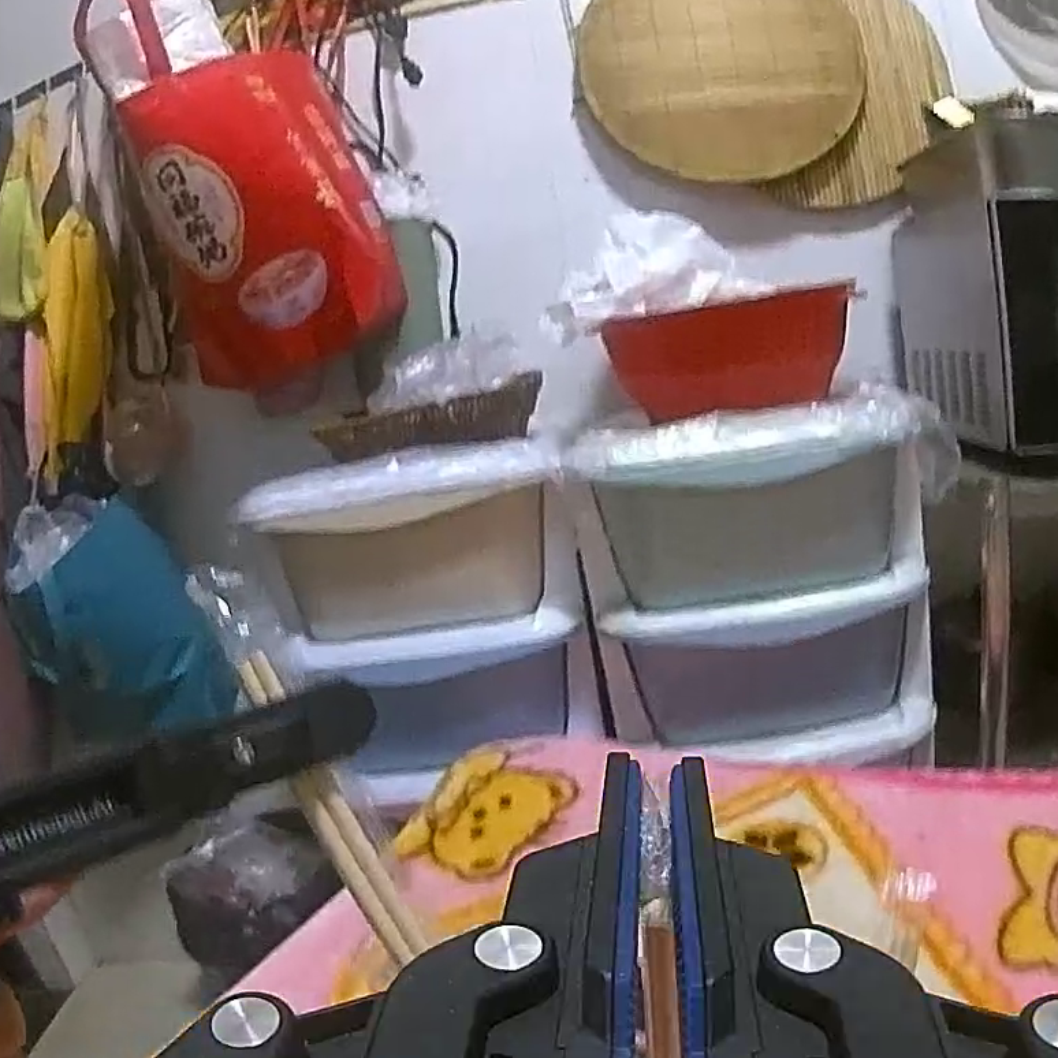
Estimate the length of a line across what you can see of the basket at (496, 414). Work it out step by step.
Actual size ≈ 22.5 cm
Edges: (329, 454), (536, 401)
Size in the image = √((536 − 329)² + (454 − 401)²) = 214 px
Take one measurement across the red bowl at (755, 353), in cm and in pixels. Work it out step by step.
Actual size ≈ 23.6 cm
Edges: (617, 376), (843, 338)
Size in the image = √((843 − 617)² + (376 − 338)²) = 229 px
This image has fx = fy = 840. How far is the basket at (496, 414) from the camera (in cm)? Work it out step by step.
Distance = focal length × actual size / size in the image = 840 × 22.5 / 214 = 88.3 cm
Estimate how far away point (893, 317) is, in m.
1.072
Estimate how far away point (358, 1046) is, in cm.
7.1
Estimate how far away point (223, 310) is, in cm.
84.2
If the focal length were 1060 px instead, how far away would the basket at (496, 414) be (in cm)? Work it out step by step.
Distance = focal length × actual size / size in the image = 1060 × 22.5 / 214 = 111.4 cm
